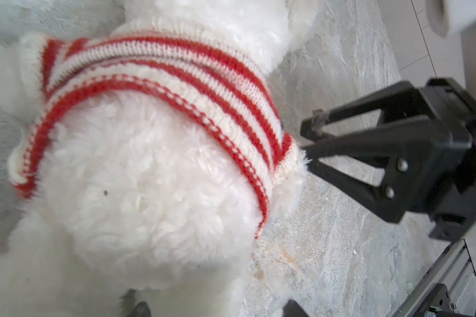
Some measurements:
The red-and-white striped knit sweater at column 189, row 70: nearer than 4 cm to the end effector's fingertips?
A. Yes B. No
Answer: B
